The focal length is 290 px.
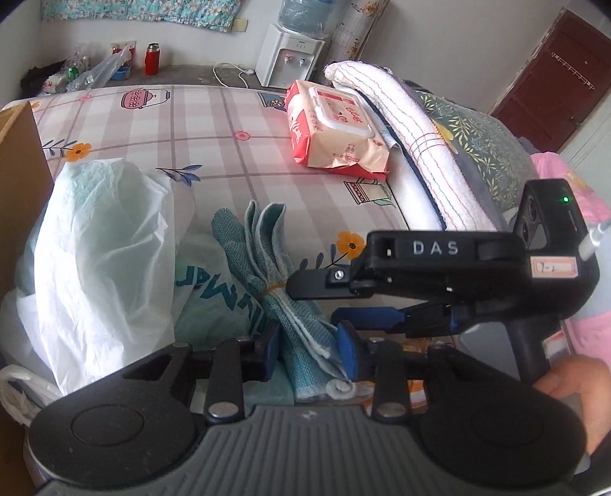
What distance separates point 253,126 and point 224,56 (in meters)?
1.50

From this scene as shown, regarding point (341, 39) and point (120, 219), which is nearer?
point (120, 219)

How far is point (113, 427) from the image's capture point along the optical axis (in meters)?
0.04

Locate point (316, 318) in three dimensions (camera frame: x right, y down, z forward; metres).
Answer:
(0.004, 0.032, 0.160)

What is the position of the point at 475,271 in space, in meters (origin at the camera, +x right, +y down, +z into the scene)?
(0.075, 0.004, 0.114)

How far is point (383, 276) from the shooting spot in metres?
0.13

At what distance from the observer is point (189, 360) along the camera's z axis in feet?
0.28

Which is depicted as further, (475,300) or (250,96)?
(250,96)

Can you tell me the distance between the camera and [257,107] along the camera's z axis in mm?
386

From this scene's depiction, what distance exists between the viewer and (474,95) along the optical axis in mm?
1962

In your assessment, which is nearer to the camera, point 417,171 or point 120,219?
point 120,219

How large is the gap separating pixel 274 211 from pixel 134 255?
4.45 inches

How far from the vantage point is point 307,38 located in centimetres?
117.3

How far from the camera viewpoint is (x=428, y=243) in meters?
0.12

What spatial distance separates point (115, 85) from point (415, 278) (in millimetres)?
1675

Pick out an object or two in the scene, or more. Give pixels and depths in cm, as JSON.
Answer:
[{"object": "table", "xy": [229, 134], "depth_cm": 33.1}]

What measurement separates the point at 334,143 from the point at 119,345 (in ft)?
0.98

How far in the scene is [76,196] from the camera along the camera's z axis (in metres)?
0.10
